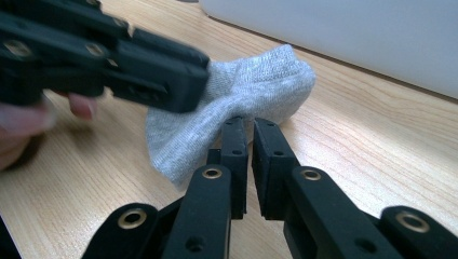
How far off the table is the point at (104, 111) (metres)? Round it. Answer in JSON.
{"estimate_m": 0.00}

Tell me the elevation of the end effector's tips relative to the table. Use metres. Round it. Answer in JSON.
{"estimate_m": 0.02}

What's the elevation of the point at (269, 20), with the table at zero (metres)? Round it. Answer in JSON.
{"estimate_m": 0.02}

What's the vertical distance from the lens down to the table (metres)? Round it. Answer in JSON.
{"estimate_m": 0.12}

